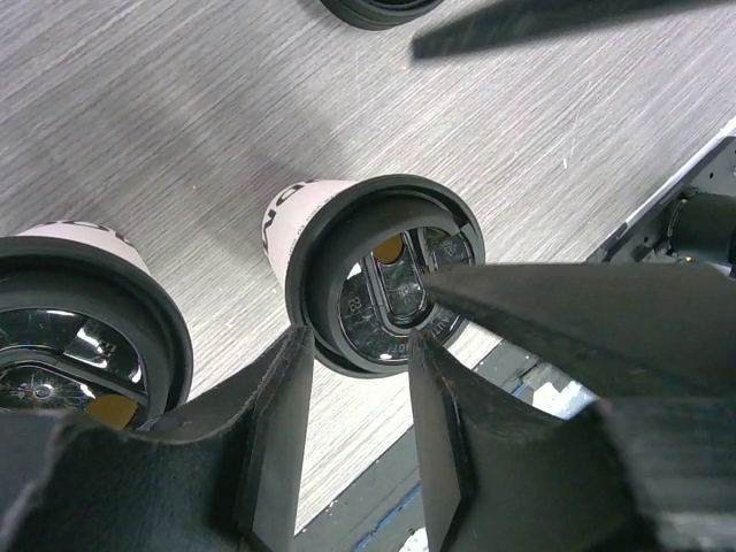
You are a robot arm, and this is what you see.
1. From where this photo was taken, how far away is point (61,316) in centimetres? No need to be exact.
13
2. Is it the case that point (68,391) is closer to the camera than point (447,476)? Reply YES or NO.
NO
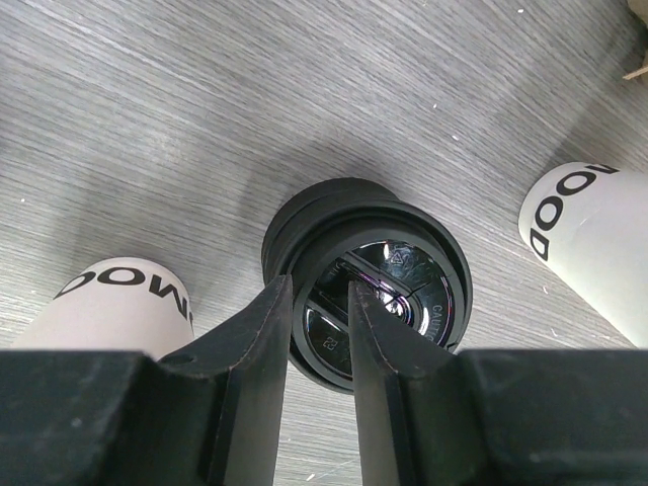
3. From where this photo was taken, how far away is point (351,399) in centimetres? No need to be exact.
29
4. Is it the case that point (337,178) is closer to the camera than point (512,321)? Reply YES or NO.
YES
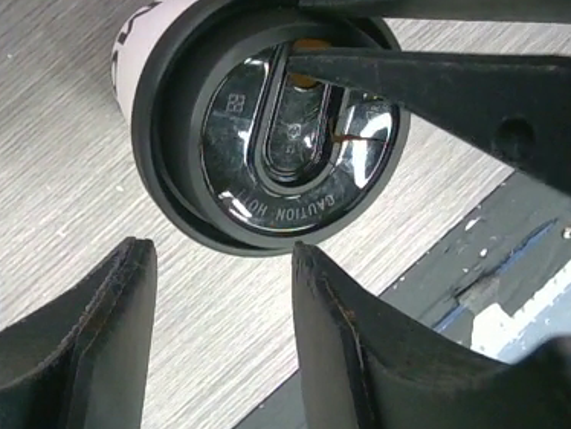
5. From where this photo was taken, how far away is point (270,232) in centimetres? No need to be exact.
18
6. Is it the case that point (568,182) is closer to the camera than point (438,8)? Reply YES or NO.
YES
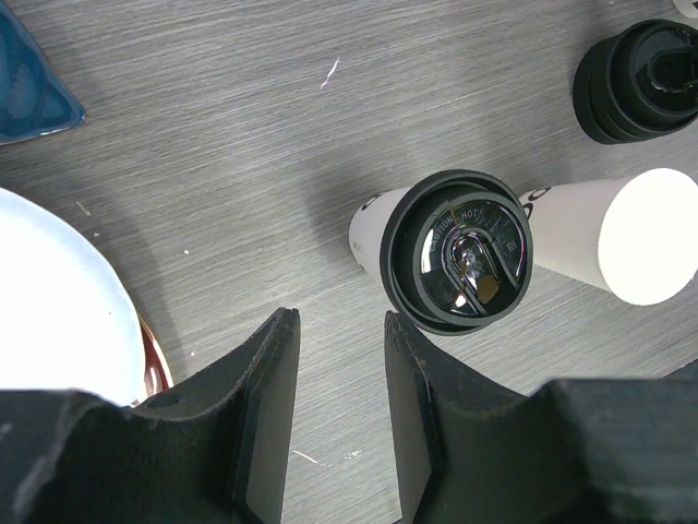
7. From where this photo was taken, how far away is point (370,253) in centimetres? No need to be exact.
25
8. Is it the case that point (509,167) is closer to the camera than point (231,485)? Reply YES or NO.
NO
